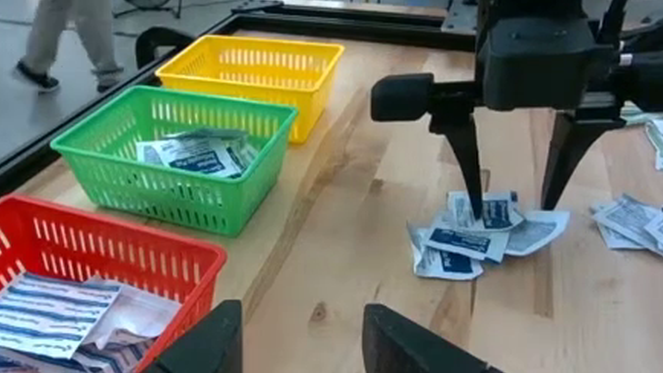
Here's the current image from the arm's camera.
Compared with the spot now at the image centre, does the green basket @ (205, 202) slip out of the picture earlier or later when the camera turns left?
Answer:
later
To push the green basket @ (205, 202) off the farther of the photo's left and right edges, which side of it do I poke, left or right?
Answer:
left
